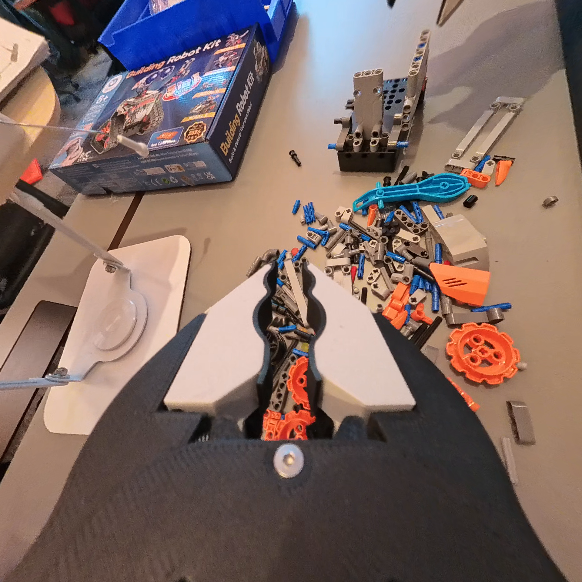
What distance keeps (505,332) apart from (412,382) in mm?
157

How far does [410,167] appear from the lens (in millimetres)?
246

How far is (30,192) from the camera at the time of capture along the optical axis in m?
0.973

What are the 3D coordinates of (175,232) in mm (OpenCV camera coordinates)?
(-153, -78, 324)

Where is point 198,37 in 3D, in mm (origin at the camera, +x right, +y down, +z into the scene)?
(-140, -385, 371)

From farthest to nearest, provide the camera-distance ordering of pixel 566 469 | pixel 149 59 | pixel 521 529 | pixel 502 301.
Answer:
pixel 149 59 → pixel 502 301 → pixel 566 469 → pixel 521 529

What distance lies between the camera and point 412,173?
0.235 meters

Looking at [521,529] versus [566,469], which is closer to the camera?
[521,529]

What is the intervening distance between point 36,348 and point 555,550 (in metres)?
0.525

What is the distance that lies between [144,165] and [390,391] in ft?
1.303

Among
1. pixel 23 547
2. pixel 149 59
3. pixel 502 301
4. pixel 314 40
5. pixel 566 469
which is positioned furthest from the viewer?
pixel 149 59

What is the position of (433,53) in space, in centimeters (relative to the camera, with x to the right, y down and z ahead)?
(17.1, -28.4, 29.2)

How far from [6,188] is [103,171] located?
23.5cm

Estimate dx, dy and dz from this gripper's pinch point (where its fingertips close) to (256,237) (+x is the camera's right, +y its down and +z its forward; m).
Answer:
(-0.040, -0.046, 0.126)

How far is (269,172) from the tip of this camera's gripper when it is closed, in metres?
0.210

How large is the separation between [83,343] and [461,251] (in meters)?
0.405

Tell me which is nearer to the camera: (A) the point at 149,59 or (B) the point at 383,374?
(B) the point at 383,374

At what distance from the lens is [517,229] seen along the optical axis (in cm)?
19.4

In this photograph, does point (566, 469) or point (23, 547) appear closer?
point (566, 469)

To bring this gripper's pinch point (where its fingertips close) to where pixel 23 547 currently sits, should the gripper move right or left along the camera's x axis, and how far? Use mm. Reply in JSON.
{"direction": "left", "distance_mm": 251}

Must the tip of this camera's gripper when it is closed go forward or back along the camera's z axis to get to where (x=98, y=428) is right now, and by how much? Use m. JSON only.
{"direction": "back", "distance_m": 0.093}

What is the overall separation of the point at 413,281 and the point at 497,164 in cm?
13.2

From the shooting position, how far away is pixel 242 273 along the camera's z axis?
0.265m

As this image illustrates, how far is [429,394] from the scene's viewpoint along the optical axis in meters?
0.066

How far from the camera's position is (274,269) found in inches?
5.09

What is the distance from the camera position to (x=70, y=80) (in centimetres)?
285.3

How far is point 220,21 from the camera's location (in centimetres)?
34.9
